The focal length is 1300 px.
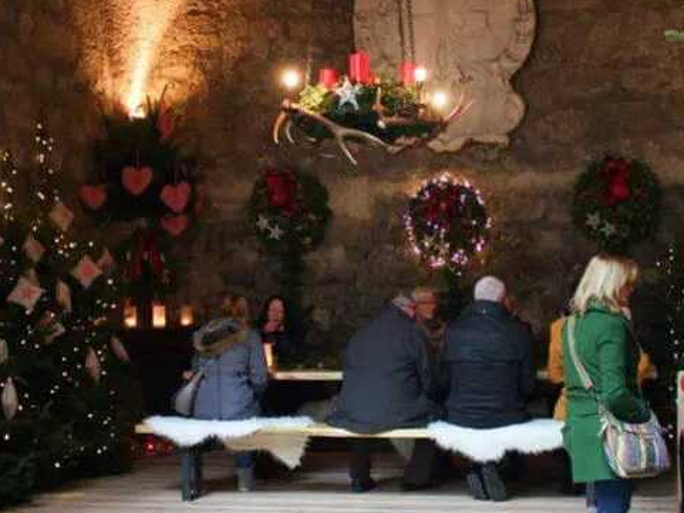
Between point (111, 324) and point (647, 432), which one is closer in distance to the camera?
point (647, 432)

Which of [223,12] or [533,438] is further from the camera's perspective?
[223,12]

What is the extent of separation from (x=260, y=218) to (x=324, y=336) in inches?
38.1

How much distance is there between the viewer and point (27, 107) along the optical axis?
7.80 metres

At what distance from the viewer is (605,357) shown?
4.84m

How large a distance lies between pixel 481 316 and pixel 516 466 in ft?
3.81

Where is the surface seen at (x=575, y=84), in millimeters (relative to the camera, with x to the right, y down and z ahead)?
(1650, -1217, 9075)

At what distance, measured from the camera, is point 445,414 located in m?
6.94

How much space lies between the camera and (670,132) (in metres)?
8.90

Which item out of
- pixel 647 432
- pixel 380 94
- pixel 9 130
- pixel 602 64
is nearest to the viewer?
pixel 647 432

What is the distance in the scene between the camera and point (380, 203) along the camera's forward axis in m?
9.36

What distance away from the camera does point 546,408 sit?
741 cm

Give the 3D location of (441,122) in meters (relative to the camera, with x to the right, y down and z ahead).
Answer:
(0.49, -0.65, 6.29)

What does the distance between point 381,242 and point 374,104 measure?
3363 mm

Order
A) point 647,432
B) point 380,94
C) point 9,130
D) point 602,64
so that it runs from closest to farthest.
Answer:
point 647,432 → point 380,94 → point 9,130 → point 602,64

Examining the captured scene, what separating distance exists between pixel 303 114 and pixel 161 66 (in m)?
3.56

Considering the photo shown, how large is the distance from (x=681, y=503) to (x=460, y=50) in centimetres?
446

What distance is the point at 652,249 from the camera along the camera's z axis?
8859 mm

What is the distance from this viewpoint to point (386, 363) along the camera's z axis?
6640mm

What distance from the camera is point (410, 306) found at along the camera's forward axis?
6856mm

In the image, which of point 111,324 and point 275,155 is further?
point 275,155

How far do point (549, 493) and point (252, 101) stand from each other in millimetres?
4025

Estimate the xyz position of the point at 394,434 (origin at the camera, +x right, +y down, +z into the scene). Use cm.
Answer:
(27, 90, 657)
